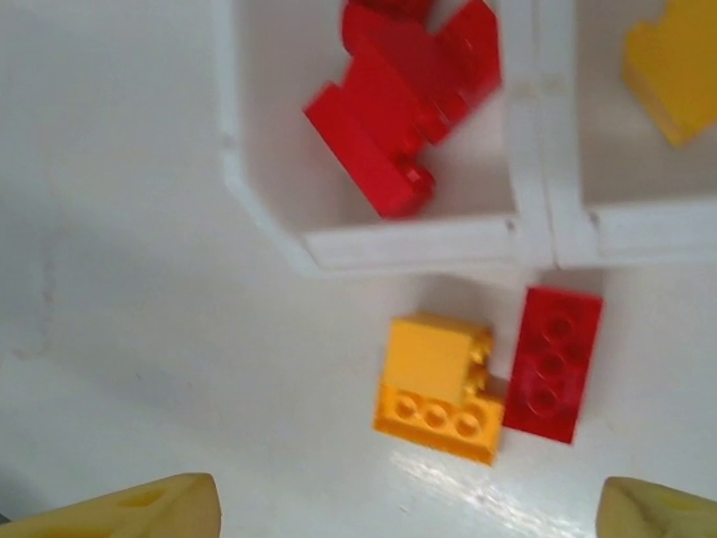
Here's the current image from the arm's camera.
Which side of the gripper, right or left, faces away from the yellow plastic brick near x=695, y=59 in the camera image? left
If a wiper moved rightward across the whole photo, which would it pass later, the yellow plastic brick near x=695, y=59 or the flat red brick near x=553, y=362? the yellow plastic brick
